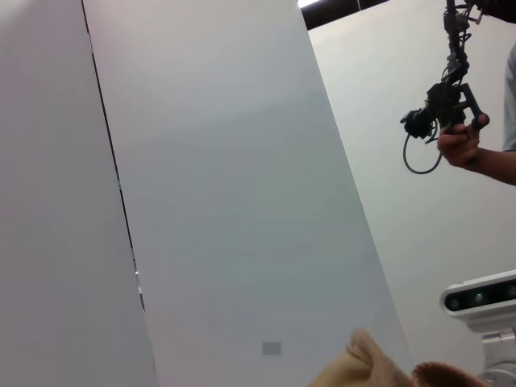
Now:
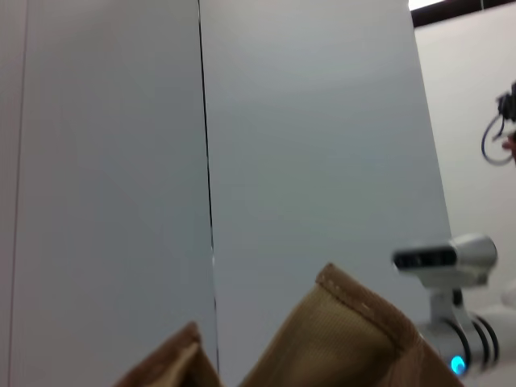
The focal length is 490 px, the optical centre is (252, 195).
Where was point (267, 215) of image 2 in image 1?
[197, 261]
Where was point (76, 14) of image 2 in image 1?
out of view
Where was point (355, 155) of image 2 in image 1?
[277, 188]
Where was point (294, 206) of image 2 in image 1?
[224, 248]
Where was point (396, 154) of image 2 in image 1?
[316, 183]
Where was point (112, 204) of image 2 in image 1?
[29, 289]
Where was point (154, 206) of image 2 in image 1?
[76, 278]
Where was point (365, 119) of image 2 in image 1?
[282, 151]
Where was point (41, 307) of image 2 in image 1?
out of view
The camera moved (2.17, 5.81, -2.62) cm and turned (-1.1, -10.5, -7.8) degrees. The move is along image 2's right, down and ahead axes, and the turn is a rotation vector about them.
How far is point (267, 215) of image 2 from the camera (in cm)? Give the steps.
Same point in image 1: (197, 261)
Lens distortion: small
With the camera's turn undone = (197, 261) rotated by (1.1, 10.5, 7.8) degrees = (279, 249)
Shift in y = 249 - 215 = 34 px
Pixels from centre = 249 - 195 = 54 px
Depth = (focal length * move down - pixels from centre * move ahead) / shift = (490 * 5.81 - 54 * (-2.62)) / 34 = (2846.9 - (-141.48)) / 34 = 2988.38 / 34 = 87.9 cm
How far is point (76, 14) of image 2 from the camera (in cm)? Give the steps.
Same point in image 1: out of view, so can't triangulate
Depth ~ 67.8 cm
